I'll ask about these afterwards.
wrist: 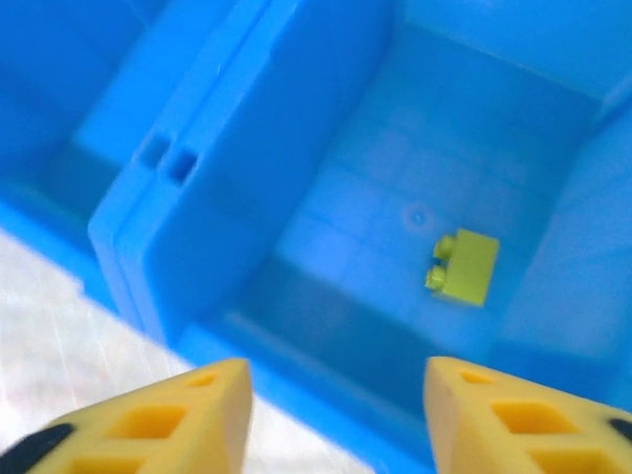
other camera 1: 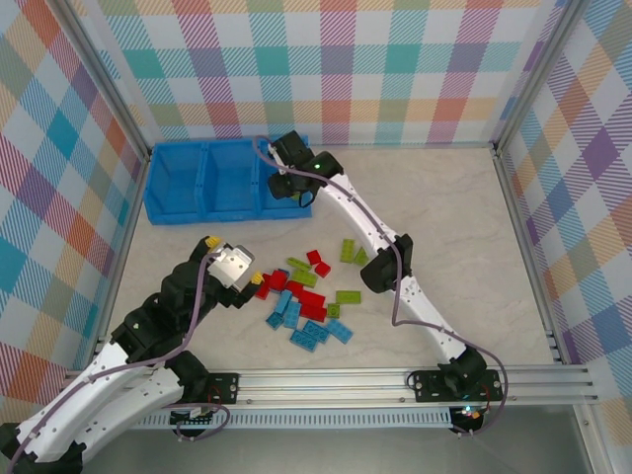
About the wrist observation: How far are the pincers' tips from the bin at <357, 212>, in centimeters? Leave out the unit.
14.6
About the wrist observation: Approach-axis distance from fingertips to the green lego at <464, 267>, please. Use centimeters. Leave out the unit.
9.5
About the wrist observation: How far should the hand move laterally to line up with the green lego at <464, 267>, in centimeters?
right 6.1
